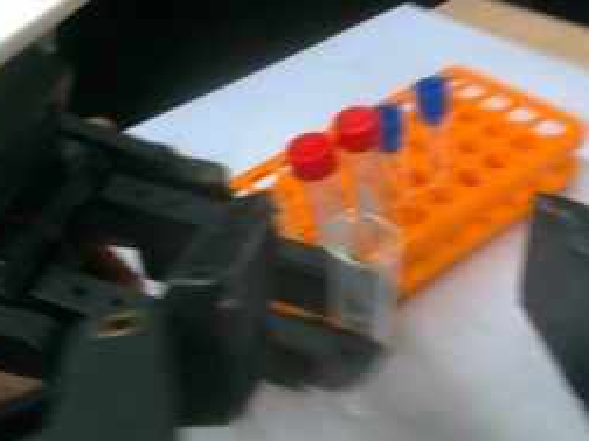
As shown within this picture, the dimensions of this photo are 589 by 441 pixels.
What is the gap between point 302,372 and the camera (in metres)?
0.138

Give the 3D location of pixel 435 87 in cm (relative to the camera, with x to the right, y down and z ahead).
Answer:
(6.6, -6.2, 22.8)

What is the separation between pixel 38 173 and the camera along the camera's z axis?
0.501ft

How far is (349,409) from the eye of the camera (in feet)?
0.836

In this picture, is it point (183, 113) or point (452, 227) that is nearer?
point (452, 227)

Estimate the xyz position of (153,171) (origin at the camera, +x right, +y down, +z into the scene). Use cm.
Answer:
(-4.3, -1.5, 16.4)

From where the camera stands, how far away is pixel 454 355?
259 mm

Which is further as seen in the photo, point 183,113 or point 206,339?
point 183,113

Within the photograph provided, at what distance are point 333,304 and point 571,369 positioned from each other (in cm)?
7.2

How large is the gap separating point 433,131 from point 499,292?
104mm

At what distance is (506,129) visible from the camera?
1.009ft

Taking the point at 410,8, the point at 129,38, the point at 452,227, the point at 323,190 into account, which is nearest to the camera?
the point at 323,190

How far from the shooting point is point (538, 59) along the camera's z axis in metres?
0.439

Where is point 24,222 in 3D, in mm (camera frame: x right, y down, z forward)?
(-70, 0, 141)

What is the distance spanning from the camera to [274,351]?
5.28 inches

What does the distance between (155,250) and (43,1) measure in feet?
0.259

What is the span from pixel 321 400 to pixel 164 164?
15.7 centimetres

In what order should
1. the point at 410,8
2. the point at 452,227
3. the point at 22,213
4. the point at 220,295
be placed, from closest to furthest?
the point at 220,295
the point at 22,213
the point at 452,227
the point at 410,8

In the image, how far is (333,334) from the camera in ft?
0.436

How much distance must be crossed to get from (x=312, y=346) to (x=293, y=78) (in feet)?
1.405

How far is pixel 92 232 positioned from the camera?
0.163 metres
